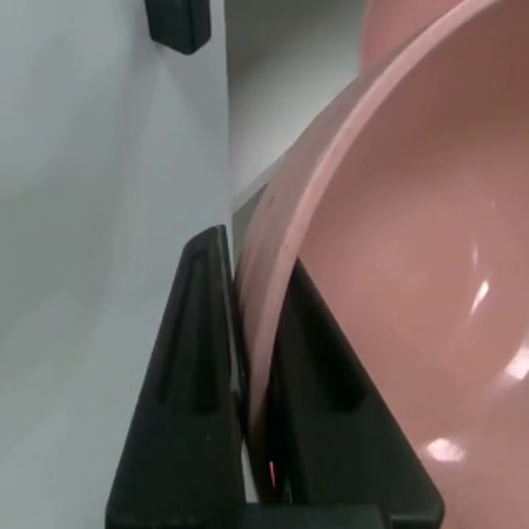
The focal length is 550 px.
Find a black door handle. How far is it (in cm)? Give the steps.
Pixel: (175, 0)
Edge pixels: (147, 11), (210, 11)
Size in pixels = 210 - 147 = 63 px
Physical size ≈ 2.3 cm
Depth = focal length * physical size / size in pixels = 550 * 2.3 / 63 = 20.1 cm
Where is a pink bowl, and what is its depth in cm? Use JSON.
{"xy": [496, 203], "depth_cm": 14.8}
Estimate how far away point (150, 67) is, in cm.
21.8
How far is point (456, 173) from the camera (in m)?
0.14
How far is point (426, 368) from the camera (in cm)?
15.1
